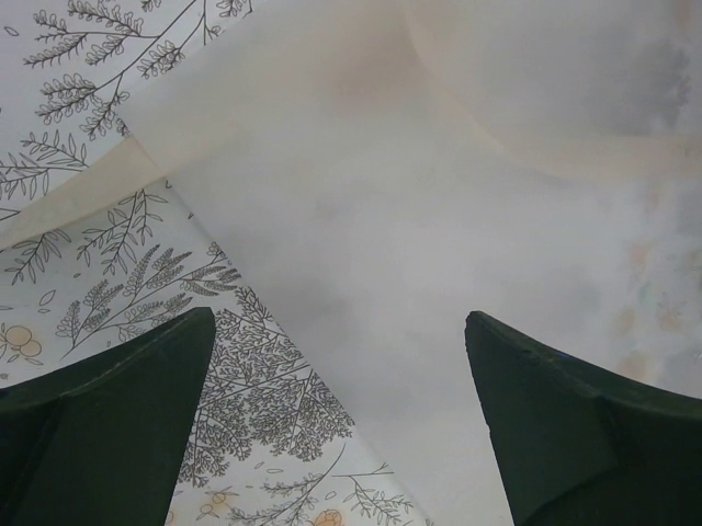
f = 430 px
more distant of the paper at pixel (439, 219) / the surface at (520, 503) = The paper at pixel (439, 219)
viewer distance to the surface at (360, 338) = 22.8cm
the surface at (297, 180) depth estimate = 20.0cm
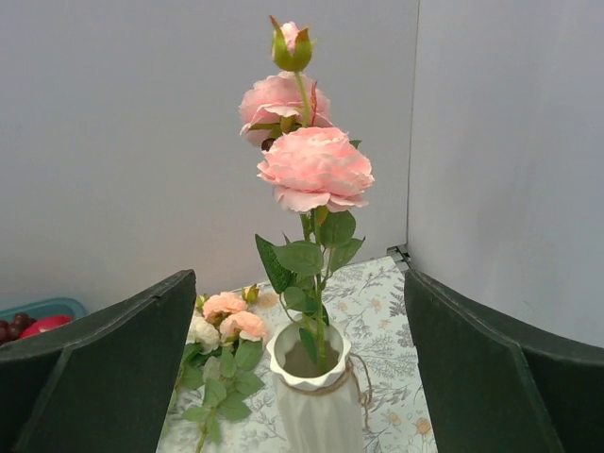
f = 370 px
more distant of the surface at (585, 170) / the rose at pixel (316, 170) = The surface at (585, 170)
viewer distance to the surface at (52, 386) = 6.5cm
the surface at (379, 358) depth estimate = 55.4cm
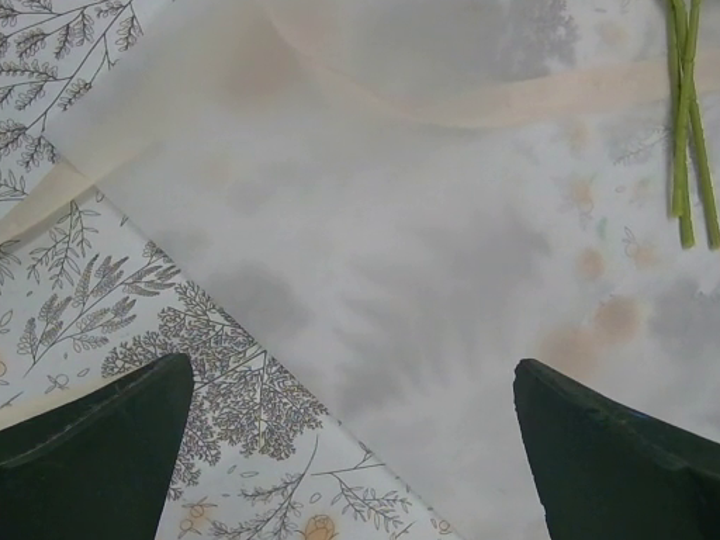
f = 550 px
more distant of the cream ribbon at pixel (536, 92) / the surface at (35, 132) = The cream ribbon at pixel (536, 92)
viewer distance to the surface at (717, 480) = 6.7cm
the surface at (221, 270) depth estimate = 28.6cm
